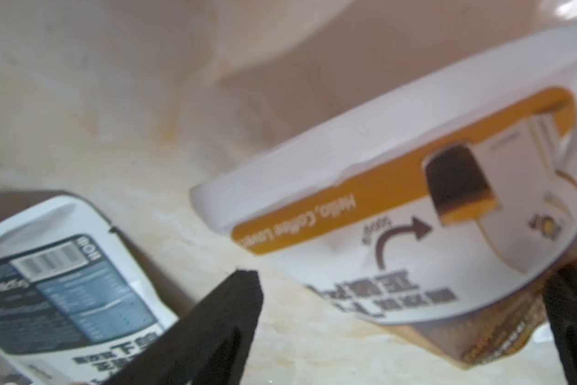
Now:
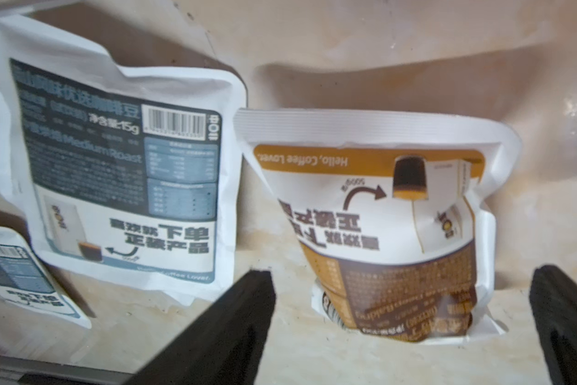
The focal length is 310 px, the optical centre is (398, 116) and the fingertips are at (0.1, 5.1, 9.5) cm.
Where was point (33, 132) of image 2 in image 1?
out of view
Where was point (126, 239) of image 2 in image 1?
[97, 368]
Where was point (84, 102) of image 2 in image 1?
out of view
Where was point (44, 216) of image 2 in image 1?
[31, 375]
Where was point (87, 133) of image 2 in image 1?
out of view
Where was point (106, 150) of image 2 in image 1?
[19, 309]
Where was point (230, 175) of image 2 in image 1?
[139, 279]
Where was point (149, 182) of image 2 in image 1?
[72, 318]
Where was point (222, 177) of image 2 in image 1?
[133, 285]
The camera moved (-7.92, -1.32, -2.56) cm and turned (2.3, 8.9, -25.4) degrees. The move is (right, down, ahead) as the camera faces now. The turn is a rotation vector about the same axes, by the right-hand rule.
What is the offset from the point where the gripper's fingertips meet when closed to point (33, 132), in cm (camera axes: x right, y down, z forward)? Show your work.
Match in image 1: out of view, so can't triangulate
Depth by eye ≈ 13.2 cm
Right of the camera = (x - centre x) * depth / focal length = (33 - 398) * 13.2 / 310 = -15.5 cm
Down from the camera = (y - centre y) * depth / focal length = (132 - 116) * 13.2 / 310 = 0.7 cm
From the fingertips = (right, down, depth) - fingertips = (-15.5, 0.7, 13.2) - (0.1, 5.1, 9.5) = (-15.6, -4.4, 3.7) cm
Would closing now pinch that exact spot? no
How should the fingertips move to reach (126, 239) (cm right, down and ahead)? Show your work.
Match in image 1: (97, 368)
Lens distortion: small
With the camera's turn undone = (97, 368) rotated by (-2.3, -8.9, 25.4) degrees = (-138, 242)
Disparity in x = -138 - 126 = -264 px
Pixels from centre = -138 - 398 = -536 px
Depth = (focal length * move right - pixels from centre * move ahead) / disparity = (310 * (-7.92) - (-536) * (-2.56)) / (-264) = (-2455.2 - 1372.16) / (-264) = -3827.36 / (-264) = 14.5 cm
Right of the camera ≈ -12.8 cm
Down from the camera ≈ 5.4 cm
From the fingertips = (right, down, depth) - fingertips = (-12.8, 5.4, 14.5) - (0.1, 5.1, 9.5) = (-12.9, 0.3, 5.0) cm
Would closing now pinch that exact spot? no
